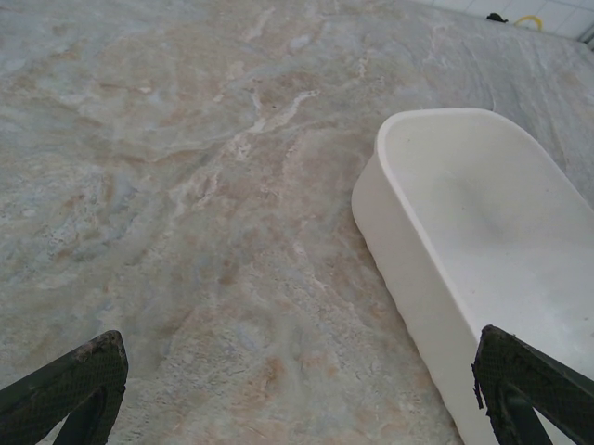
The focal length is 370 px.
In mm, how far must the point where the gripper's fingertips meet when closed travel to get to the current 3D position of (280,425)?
119

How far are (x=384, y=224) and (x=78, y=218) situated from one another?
182mm

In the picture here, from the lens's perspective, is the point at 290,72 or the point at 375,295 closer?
the point at 375,295

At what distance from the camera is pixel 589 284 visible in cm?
26.7

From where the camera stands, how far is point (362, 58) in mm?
388

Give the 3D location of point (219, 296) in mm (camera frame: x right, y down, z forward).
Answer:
(-45, 42, 213)

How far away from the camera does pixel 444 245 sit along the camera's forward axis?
0.287 m

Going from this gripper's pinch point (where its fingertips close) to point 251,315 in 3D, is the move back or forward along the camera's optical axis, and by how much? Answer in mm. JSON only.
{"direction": "forward", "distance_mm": 118}

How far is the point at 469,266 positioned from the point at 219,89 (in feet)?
0.804

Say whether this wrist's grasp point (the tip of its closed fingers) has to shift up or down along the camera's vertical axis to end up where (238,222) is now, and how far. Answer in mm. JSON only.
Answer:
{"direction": "up", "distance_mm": 34}

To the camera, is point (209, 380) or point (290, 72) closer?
point (209, 380)

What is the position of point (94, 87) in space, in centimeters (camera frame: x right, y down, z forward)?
(-14.4, -9.8, 25.7)

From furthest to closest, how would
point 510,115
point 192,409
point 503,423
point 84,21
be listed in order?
1. point 510,115
2. point 84,21
3. point 192,409
4. point 503,423

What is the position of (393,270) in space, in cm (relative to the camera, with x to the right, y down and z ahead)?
(6.2, 2.9, 23.0)

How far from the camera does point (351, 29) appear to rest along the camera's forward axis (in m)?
0.411

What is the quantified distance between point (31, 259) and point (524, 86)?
1.880ft

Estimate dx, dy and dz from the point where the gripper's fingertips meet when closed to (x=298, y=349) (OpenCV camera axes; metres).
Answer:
(0.000, 0.040, 0.117)

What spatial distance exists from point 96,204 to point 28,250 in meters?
0.043

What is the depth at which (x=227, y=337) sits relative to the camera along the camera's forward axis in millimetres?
203

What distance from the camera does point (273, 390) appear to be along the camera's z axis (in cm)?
19.7

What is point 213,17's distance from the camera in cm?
34.2

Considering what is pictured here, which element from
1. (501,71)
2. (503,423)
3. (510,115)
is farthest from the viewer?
(501,71)

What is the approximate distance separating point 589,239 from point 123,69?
1.210 ft

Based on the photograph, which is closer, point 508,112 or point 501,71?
point 508,112

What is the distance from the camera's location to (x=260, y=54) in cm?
33.5

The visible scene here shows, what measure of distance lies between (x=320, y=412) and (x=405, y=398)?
0.056m

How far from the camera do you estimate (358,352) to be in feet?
0.732
